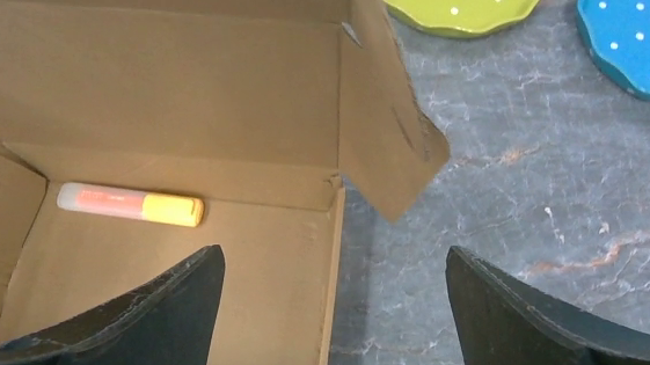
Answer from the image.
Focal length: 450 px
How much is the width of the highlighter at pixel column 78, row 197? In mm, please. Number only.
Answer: 23
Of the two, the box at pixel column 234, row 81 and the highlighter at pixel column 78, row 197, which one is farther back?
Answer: highlighter
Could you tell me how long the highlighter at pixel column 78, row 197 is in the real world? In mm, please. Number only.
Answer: 123
